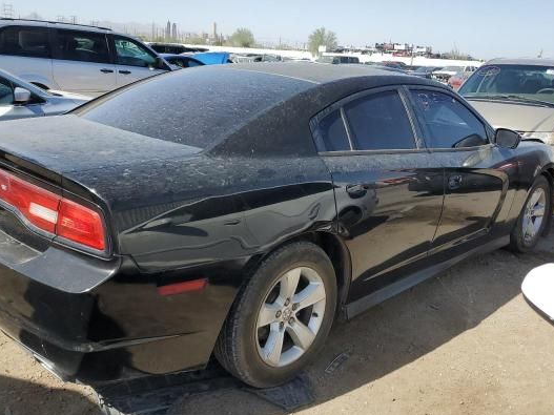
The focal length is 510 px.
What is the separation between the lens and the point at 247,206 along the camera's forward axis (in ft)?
7.18

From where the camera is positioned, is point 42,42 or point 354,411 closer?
point 354,411

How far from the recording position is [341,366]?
2866mm

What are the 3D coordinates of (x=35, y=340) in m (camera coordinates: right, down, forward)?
(-0.97, 0.53, 2.03)

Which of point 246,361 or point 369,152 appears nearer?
point 246,361

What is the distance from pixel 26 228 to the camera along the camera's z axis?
208 cm

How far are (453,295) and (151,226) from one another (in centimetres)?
269

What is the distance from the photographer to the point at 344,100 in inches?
111

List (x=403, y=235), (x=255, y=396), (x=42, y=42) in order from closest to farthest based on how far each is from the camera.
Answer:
(x=255, y=396)
(x=403, y=235)
(x=42, y=42)

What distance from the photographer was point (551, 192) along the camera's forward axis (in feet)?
16.0

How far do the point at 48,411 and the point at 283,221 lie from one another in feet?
4.51

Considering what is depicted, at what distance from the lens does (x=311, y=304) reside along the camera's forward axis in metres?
2.64

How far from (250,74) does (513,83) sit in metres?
6.16

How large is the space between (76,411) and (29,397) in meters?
0.25

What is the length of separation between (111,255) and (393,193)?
1.64m

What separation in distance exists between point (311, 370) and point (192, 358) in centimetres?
85

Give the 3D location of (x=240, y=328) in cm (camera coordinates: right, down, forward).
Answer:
(-16, 53, 227)

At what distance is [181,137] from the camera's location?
7.99 ft

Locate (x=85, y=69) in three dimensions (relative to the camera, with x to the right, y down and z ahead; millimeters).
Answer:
(-3357, -2417, 8895)

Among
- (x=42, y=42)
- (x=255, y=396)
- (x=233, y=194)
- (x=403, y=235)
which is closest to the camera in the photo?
(x=233, y=194)

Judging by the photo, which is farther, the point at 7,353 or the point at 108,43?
the point at 108,43

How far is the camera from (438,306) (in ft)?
12.0

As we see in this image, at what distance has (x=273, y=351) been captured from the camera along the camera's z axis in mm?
2497
